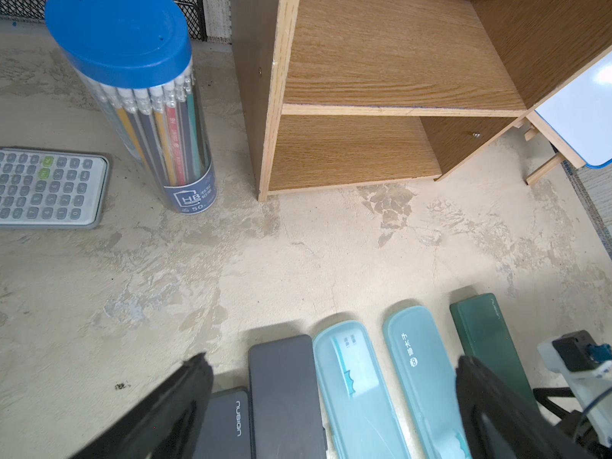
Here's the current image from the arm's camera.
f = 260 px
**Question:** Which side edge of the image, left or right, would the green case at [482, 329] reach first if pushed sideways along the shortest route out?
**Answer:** Right

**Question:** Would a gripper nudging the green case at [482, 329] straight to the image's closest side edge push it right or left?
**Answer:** Right

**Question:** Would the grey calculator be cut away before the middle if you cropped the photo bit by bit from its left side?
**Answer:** Yes

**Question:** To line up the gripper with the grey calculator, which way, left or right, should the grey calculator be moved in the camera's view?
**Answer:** Right

